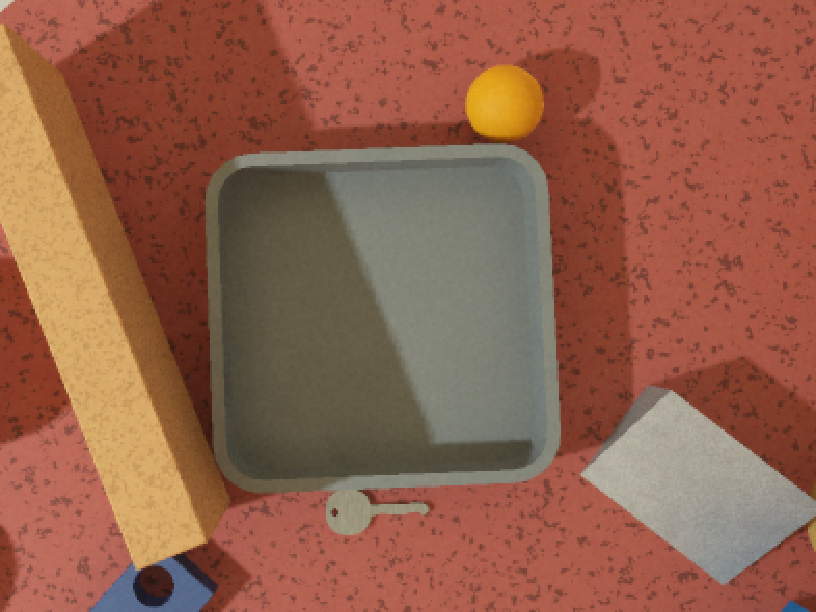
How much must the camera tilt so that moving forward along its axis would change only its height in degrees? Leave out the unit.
4
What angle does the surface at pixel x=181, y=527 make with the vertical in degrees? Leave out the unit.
90
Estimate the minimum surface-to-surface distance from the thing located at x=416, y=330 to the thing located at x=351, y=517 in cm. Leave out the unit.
0.5
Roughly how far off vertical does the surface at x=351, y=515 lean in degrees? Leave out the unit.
90
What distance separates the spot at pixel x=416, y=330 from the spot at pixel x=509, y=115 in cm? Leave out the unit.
12.2
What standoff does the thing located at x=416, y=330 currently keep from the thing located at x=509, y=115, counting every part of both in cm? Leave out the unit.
0.4
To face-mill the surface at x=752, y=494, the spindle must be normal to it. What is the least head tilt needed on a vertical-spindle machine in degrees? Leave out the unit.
34
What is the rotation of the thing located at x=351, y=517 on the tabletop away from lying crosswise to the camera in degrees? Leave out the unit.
2
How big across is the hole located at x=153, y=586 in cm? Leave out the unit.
2.1
